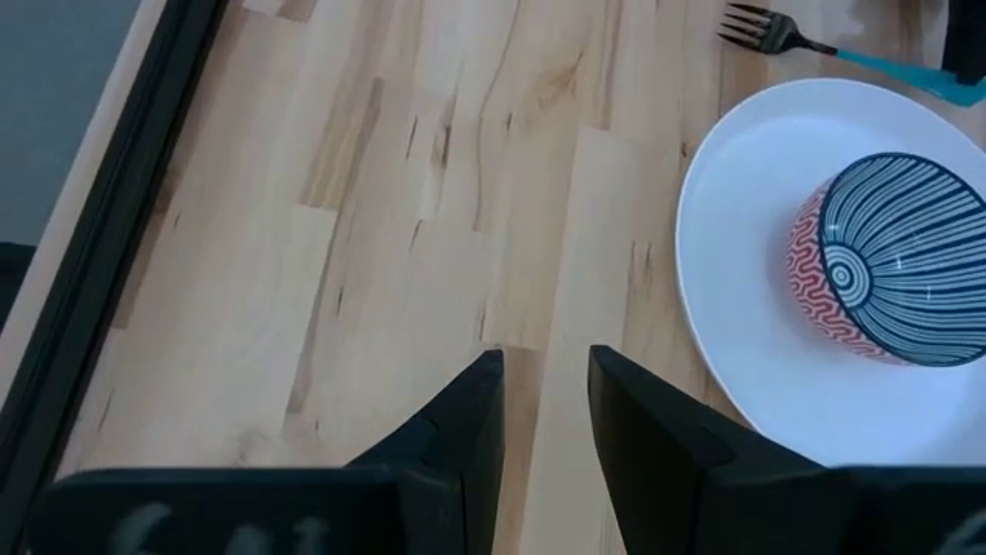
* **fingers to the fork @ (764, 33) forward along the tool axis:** 30.3 cm
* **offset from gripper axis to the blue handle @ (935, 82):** right 30.9 cm / up 7.1 cm
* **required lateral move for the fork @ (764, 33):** right
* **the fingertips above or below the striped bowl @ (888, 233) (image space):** below
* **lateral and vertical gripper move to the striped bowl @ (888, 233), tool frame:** right 23.6 cm / down 2.1 cm
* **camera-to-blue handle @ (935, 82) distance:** 36.1 cm
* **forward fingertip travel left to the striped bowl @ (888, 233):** 20.9 cm
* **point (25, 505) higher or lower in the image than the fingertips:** lower
